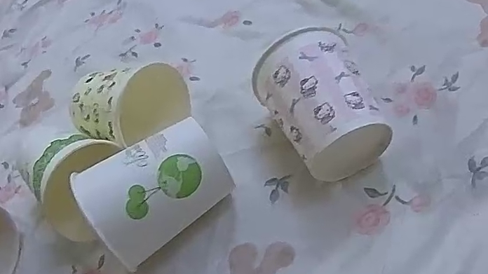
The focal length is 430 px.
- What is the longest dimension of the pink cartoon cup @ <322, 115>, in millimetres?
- 90 millimetres.
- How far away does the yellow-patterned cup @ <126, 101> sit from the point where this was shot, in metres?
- 0.274 metres.
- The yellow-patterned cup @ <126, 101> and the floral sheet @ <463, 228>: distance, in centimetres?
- 21.8 centimetres.
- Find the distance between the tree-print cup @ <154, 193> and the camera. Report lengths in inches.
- 9.2 inches.
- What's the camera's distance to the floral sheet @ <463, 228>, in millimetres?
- 203 millimetres.
